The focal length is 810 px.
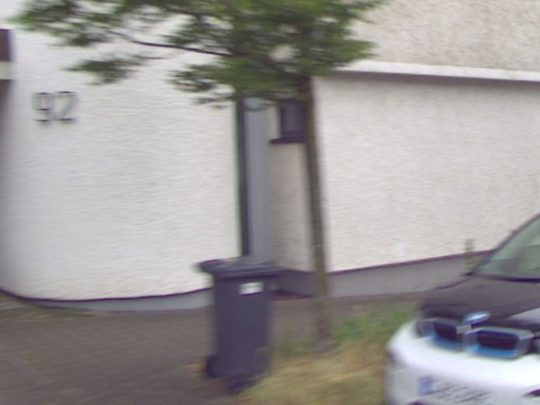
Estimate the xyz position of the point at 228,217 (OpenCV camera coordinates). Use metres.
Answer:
(-0.48, 0.18, 10.07)

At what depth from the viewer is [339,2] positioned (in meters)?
4.96

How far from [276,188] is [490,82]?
3.68 meters

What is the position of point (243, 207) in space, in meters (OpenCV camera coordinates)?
(-0.34, 0.07, 11.29)

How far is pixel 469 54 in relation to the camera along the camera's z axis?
11480 millimetres

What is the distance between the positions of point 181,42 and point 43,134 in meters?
4.06

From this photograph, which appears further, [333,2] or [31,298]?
[31,298]

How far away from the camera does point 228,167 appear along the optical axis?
10103 mm

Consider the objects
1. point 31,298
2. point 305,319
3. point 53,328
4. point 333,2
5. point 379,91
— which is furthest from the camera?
point 379,91

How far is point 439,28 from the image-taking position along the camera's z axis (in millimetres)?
11131

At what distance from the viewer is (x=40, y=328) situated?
821 centimetres

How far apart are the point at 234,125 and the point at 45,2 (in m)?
4.97

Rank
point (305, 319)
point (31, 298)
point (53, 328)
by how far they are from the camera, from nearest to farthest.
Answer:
1. point (53, 328)
2. point (305, 319)
3. point (31, 298)

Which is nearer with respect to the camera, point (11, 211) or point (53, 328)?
point (53, 328)

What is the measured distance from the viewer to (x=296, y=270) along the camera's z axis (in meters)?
11.2

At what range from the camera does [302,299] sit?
10212 mm

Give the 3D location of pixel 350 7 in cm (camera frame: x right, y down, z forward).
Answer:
(52, -117, 501)

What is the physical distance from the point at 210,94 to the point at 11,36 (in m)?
4.21

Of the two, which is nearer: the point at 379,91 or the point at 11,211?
the point at 11,211

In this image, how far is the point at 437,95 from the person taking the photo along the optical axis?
1148cm

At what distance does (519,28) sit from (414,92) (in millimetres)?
2224

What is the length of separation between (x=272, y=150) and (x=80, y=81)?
311 cm

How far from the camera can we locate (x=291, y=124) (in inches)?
454
